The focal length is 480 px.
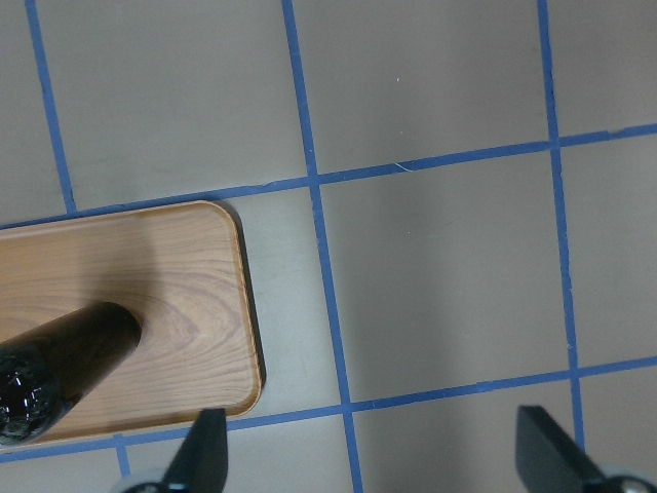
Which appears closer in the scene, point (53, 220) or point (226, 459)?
point (226, 459)

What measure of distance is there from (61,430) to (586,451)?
0.560 meters

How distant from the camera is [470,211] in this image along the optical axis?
48.0 cm

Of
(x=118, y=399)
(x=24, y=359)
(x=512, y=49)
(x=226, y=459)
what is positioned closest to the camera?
(x=226, y=459)

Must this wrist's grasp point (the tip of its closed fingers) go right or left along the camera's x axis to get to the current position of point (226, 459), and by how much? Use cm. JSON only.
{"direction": "left", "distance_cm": 4.5}

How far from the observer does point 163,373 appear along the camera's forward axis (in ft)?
1.620

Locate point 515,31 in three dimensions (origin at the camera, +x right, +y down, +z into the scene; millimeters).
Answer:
(179, -211, 461)

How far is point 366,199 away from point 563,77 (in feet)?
0.741

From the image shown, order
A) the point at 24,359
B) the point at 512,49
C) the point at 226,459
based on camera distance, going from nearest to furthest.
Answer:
the point at 226,459 → the point at 24,359 → the point at 512,49

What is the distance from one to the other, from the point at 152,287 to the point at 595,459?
50.5 cm

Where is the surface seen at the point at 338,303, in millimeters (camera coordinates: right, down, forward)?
(7, 57, 489)

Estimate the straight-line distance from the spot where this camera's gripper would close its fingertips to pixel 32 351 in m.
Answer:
0.286

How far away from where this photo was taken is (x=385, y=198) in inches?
18.81

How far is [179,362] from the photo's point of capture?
49.2cm

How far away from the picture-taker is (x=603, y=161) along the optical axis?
47.6cm

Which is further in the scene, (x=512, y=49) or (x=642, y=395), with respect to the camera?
(x=642, y=395)

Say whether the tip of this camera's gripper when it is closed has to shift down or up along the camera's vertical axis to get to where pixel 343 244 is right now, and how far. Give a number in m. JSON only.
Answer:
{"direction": "up", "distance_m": 0.061}

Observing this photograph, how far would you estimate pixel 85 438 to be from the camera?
500 mm

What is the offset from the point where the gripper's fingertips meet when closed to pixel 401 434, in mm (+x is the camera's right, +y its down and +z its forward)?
(63, 141, 345)

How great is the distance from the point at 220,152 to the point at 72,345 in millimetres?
218

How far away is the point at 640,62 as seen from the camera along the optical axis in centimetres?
46.6

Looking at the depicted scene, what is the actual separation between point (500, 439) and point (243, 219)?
1.169ft

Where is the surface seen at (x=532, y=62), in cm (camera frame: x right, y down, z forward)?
(19.6, -18.2, 46.5)

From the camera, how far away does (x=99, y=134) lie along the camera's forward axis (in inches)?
18.37

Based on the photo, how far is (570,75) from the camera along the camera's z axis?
1.531 ft

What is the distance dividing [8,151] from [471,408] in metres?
0.537

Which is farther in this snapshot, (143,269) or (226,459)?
(143,269)
